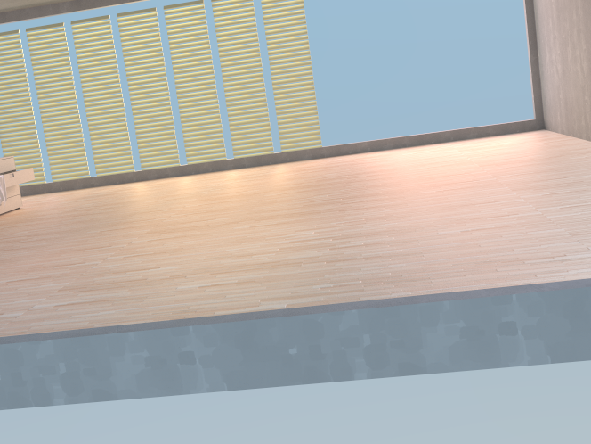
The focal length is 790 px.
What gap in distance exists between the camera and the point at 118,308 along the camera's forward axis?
3.59m

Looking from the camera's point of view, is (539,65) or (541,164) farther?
(539,65)

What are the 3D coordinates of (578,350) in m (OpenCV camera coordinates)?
(0.89, 0.40, 2.53)

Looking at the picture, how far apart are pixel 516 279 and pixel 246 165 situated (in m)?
7.41

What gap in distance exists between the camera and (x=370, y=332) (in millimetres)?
2581

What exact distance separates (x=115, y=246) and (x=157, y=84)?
5.40 m

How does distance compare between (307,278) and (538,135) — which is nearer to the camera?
(307,278)

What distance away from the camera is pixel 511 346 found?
2.55 m

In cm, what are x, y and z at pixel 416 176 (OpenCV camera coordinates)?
(105, -39, 696)

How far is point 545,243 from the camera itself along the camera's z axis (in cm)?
377

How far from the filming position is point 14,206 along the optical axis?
349 inches

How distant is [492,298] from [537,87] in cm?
797

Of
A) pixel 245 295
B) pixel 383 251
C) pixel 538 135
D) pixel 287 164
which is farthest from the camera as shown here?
pixel 287 164

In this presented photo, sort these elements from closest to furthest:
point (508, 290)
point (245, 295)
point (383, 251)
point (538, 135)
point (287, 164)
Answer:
point (508, 290)
point (245, 295)
point (383, 251)
point (538, 135)
point (287, 164)

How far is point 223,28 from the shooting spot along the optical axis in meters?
10.2

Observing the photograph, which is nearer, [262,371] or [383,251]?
[262,371]

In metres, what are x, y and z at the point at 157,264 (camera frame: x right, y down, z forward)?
(-0.79, 0.24, 4.53)

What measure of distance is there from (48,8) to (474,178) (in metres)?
6.61

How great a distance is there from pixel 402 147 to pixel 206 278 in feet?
21.5

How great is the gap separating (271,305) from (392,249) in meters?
1.02

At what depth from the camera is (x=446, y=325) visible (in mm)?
2555

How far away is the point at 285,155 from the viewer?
10.3 meters

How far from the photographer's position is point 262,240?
4861 mm
